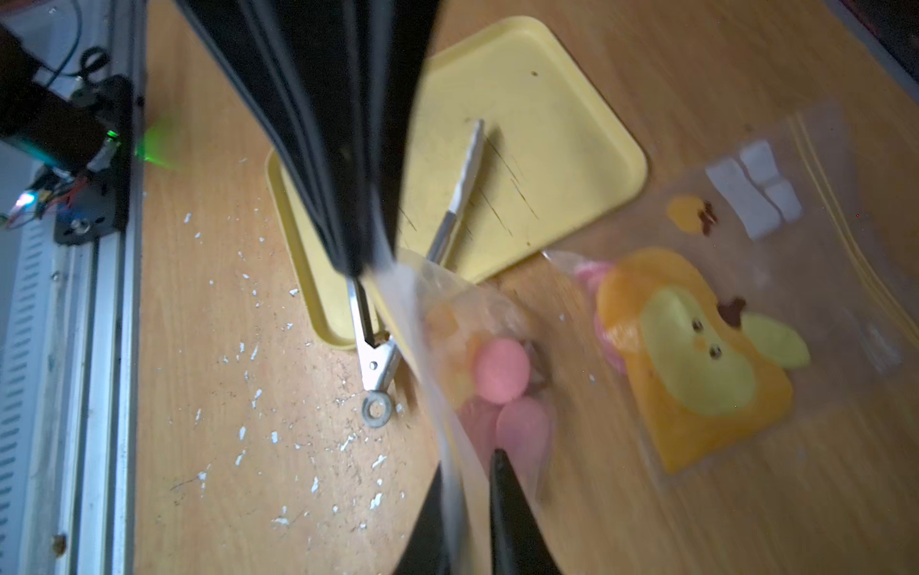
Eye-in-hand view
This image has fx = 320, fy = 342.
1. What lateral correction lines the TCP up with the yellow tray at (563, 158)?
Right 8.4 cm.
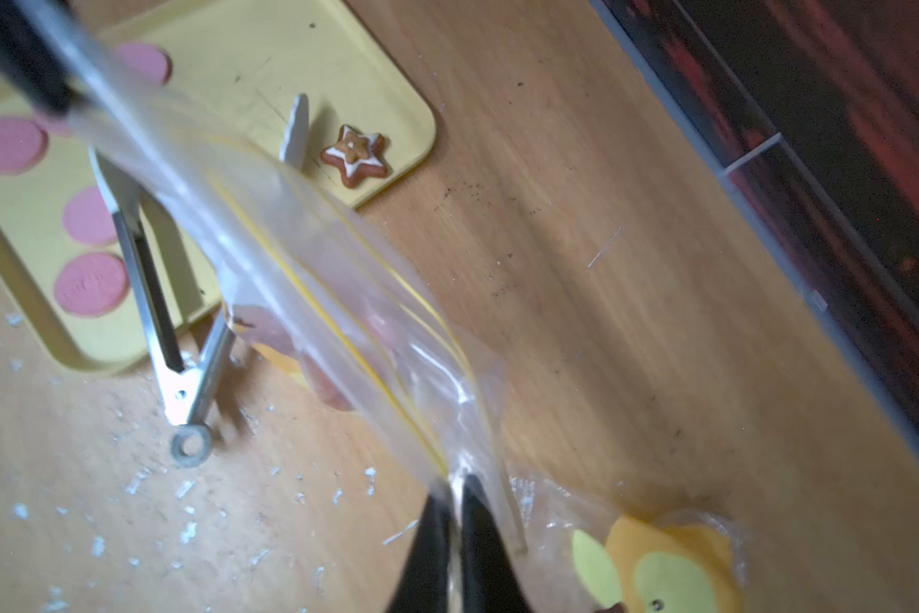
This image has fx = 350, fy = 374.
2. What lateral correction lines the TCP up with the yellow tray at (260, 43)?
Left 16.3 cm.
